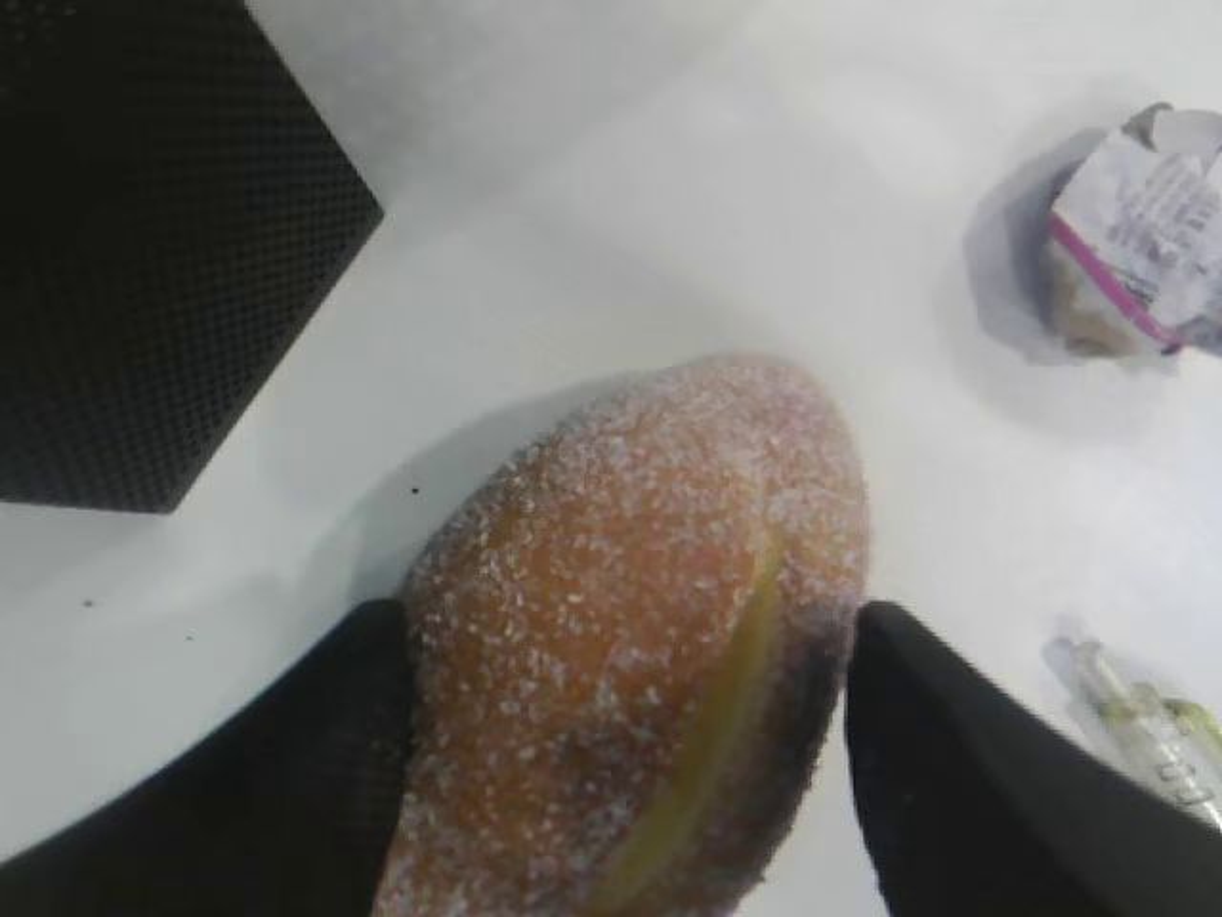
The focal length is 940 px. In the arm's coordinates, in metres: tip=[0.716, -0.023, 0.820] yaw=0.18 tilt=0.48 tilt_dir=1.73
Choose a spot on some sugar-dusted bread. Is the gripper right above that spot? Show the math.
Sugar-dusted bread: at (631, 610)
Spot straight below the gripper: (630, 674)
Error right in the picture ≈ 0.000 m
Error up in the picture ≈ 0.009 m
Picture right, in the arm's axes = (cos(yaw), sin(yaw)) = (cos(0.18), sin(0.18)) = (0.984, 0.179)
Picture up, in the arm's axes = (-sin(yaw), cos(yaw)) = (-0.179, 0.984)
Move = error right × picture right + error up × picture up = 0.000 × (0.984, 0.179) + 0.009 × (-0.179, 0.984) = (-0.002, 0.009) m
Goal = tip + move = (0.716, -0.023) + (-0.002, 0.009) = (0.714, -0.014) m
Distance to move = √((-0.002)² + 0.009²) = 0.009 m
Lined up (within 0.02 m)? 0.009 < 0.02, so yes
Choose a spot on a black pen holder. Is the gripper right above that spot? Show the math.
Black pen holder: at (136, 251)
Spot straight below the gripper: (630, 674)
Error right in the picture ≈ -0.066 m
Error up in the picture ≈ 0.055 m
Picture right, in the arm's axes = (cos(yaw), sin(yaw)) = (cos(0.18), sin(0.18)) = (0.984, 0.179)
Picture up, in the arm's axes = (-sin(yaw), cos(yaw)) = (-0.179, 0.984)
Move = error right × picture right + error up × picture up = -0.066 × (0.984, 0.179) + 0.055 × (-0.179, 0.984) = (-0.075, 0.042) m
Goal = tip + move = (0.716, -0.023) + (-0.075, 0.042) = (0.641, 0.019) m
Distance to move = √((-0.075)² + 0.042²) = 0.086 m
Lined up (within 0.02 m)? 0.086 ≥ 0.02, so no
